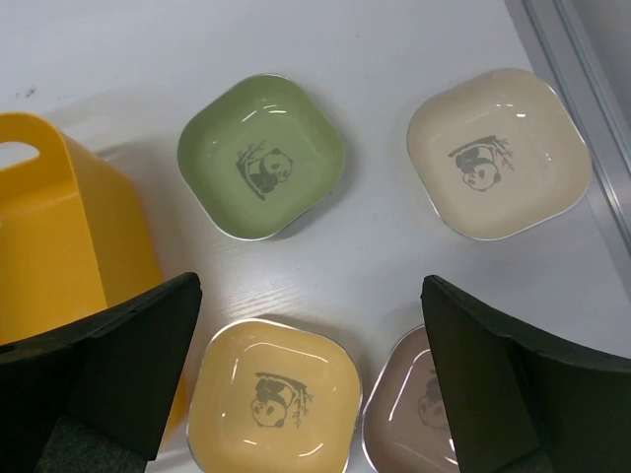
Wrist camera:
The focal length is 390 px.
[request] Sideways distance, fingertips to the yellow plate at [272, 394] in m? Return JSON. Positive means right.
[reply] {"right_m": -0.043}
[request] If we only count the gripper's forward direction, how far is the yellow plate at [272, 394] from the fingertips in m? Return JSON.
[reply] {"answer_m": 0.036}
